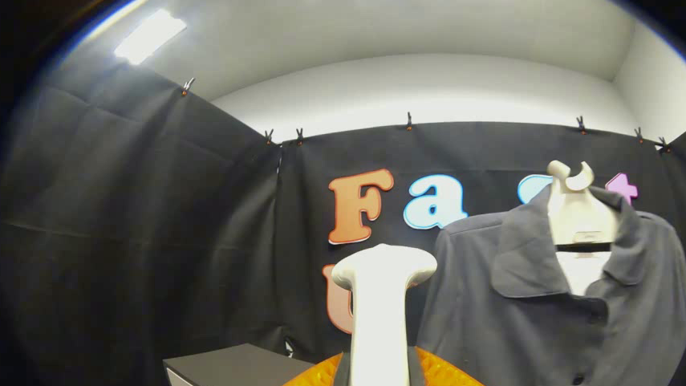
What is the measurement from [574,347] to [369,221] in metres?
0.873

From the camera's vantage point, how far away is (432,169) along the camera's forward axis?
100.2cm

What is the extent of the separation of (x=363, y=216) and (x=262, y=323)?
0.687 m

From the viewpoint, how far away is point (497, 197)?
83.1 centimetres

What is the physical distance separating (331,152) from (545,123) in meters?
1.001

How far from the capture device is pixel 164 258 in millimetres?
725

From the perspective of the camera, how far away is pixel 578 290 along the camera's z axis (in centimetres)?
17.0

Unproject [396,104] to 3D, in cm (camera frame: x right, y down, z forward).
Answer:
(32.7, -68.2, 163.0)

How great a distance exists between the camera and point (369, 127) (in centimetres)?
123.7

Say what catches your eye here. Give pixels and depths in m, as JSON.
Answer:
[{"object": "shirt", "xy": [566, 319], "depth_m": 0.168}]

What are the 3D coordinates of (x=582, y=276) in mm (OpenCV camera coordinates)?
(252, 87, 178)

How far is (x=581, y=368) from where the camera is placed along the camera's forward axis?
121 mm

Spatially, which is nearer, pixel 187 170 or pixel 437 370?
pixel 437 370

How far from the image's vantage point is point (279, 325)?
1009mm

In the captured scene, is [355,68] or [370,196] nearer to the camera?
[370,196]

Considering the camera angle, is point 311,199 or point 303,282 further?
point 311,199

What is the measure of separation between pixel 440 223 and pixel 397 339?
82.1 cm

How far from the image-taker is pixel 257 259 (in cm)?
105.1
